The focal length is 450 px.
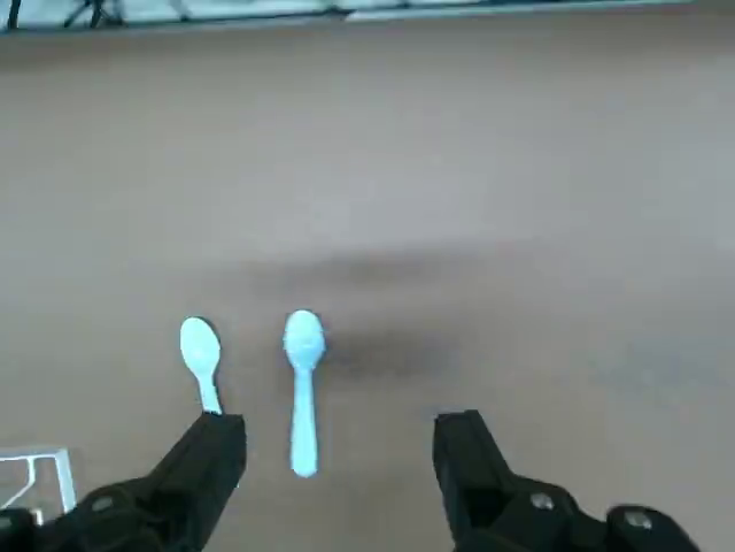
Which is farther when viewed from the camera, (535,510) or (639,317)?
(639,317)

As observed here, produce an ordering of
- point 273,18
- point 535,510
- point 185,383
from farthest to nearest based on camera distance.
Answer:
1. point 185,383
2. point 273,18
3. point 535,510

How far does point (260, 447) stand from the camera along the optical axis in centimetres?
41.1

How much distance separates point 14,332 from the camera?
1.295 ft

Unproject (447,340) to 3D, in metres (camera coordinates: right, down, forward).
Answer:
(0.069, 0.055, 0.405)

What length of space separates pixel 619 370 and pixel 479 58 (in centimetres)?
31.0

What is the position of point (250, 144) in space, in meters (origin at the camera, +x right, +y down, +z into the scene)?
(-0.104, -0.118, 0.383)

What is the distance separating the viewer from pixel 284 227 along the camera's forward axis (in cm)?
39.1

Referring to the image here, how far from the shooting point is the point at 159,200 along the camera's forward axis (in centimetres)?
38.6

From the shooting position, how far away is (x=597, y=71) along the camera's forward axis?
0.384m

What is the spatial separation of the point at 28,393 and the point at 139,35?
33.3 cm

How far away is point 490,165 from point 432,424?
242mm

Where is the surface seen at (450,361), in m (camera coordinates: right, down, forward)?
(0.073, 0.074, 0.407)

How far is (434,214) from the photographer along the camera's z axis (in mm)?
393

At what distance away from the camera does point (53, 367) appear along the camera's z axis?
0.399m

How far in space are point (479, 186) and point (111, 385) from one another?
37.7cm

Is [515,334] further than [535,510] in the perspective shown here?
Yes

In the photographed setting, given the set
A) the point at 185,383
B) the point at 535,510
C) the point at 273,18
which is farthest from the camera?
the point at 185,383

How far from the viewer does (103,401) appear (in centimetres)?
40.3

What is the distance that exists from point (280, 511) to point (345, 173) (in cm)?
31.9

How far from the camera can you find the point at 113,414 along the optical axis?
1.327 ft

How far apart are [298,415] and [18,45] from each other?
39.4 centimetres

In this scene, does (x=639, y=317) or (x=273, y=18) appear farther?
(x=639, y=317)
